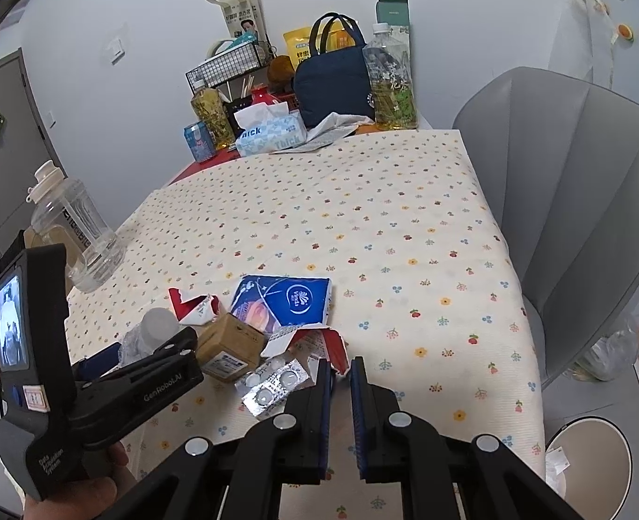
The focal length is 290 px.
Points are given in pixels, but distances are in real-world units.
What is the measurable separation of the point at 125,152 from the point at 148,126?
21.9cm

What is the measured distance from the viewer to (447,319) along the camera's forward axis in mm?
185

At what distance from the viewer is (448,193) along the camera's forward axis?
0.31 metres

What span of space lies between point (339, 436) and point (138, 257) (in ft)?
1.32

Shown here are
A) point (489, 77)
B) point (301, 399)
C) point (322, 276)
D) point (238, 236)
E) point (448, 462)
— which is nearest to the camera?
point (448, 462)

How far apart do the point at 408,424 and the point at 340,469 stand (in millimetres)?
92

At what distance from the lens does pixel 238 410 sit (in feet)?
0.56

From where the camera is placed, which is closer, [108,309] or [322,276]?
[322,276]

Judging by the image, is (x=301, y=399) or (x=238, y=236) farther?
(x=238, y=236)

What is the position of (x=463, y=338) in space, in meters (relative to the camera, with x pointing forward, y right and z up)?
(0.170, 0.097, -0.051)

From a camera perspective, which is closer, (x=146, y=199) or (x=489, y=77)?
(x=146, y=199)

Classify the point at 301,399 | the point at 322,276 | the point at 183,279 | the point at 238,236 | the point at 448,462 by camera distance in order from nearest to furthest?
the point at 448,462
the point at 301,399
the point at 322,276
the point at 183,279
the point at 238,236

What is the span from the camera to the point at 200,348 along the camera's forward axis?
0.571 ft

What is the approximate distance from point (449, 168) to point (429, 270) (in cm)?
21.2

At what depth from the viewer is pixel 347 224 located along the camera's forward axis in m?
0.30

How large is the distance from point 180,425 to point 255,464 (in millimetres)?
162

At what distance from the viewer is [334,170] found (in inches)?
16.35

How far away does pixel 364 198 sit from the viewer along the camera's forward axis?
0.33 meters

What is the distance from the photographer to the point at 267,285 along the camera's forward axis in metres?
0.22

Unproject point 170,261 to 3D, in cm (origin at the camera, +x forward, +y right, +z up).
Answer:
(34.9, -20.0, 0.3)

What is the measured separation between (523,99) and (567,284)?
366 mm

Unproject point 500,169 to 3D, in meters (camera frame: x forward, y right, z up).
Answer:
(0.482, 0.363, 0.195)

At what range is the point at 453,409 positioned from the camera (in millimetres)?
137
